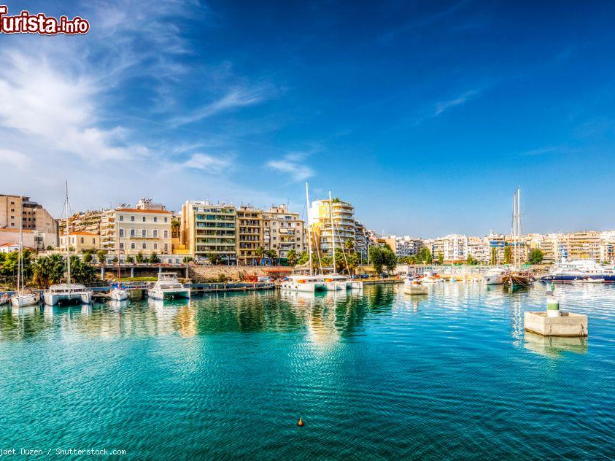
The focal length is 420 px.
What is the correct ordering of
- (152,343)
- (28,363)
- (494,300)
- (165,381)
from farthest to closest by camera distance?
(494,300) > (152,343) > (28,363) > (165,381)

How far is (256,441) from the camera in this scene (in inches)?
658

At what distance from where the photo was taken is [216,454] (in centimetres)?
1584

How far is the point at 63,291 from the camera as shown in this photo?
65.1 m

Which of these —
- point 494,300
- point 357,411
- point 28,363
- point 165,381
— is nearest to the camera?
point 357,411

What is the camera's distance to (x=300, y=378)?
24.5m

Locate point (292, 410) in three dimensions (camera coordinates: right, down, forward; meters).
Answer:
(-0.72, 8.43, 19.70)

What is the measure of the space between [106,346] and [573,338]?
36.9 meters

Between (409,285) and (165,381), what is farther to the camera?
(409,285)

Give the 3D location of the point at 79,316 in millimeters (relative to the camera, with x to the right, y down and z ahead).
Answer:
(-27890, 10659, 51420)

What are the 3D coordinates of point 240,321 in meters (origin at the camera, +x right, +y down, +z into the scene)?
(-7.61, 10.35, 47.68)

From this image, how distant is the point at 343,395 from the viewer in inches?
844

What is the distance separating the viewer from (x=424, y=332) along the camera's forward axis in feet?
125

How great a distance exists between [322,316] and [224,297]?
33002 mm

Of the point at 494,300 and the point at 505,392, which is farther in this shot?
the point at 494,300

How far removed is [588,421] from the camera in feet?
59.0

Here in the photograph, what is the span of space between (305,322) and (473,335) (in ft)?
57.9

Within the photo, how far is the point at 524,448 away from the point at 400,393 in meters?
6.57

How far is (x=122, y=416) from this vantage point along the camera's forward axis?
19.2 metres

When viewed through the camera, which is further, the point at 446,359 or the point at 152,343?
the point at 152,343

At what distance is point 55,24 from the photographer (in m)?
25.7

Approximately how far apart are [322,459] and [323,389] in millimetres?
7105

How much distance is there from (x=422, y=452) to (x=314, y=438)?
4.20 m
